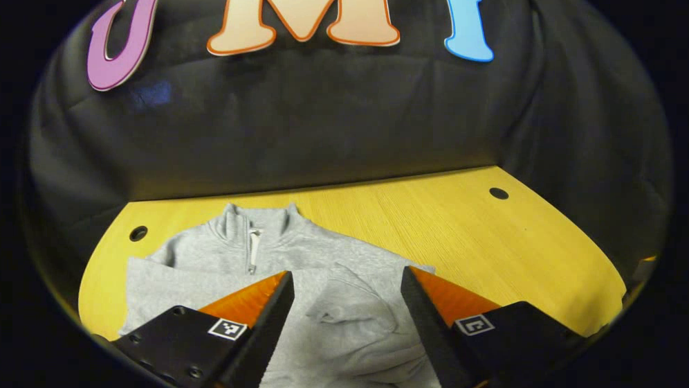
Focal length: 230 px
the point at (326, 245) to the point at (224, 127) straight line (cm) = 31
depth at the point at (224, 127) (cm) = 36
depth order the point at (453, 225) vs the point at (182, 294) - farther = point at (453, 225)
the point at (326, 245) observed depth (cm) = 31
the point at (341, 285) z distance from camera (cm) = 25
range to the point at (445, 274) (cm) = 28
